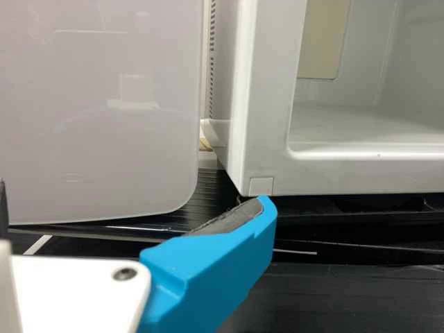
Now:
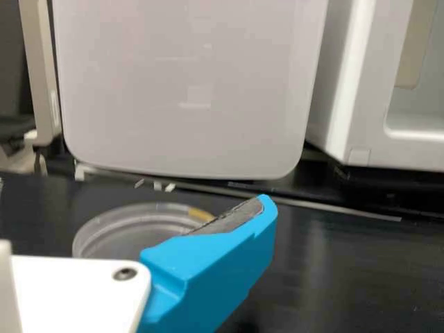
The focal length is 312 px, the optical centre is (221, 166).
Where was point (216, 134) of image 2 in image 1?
[77, 169]
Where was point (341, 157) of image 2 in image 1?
[240, 188]
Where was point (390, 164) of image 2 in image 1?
[299, 191]
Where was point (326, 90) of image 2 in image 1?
[221, 99]
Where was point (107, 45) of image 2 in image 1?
out of view
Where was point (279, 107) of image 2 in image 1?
[157, 129]
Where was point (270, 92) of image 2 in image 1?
[142, 110]
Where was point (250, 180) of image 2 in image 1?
[138, 219]
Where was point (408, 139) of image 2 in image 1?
[317, 161]
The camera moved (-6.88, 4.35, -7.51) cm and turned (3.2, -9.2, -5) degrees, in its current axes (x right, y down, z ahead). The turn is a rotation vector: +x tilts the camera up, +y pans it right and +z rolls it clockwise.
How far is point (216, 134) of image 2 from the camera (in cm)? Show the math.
Same point in image 1: (77, 169)
Lens distortion: small
With the camera's turn undone = (77, 169) rotated by (-3.2, 9.2, 5) degrees = (133, 176)
Disparity in x = 133 − 216 = -83 px
Pixels from centre = 133 − 221 = -88 px
Depth = (focal length × move right − pixels from centre × move ahead) / disparity = (312 × (-6.88) − (-88) × (-7.51)) / (-83) = (-2146.56 − 660.88) / (-83) = -2807.44 / (-83) = 33.8 cm
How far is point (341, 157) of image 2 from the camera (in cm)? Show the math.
Same point in image 1: (240, 188)
Lens distortion: small
With the camera's turn undone = (240, 188) rotated by (-3.2, 9.2, 5) degrees = (289, 210)
Disparity in y = 210 − 157 = 53 px
Pixels from centre = 210 − 166 = 44 px
Depth = (focal length × move down − pixels from centre × move ahead) / disparity = (312 × 4.35 − 44 × (-7.51)) / 53 = (1357.2 − (-330.44)) / 53 = 1687.64 / 53 = 31.8 cm
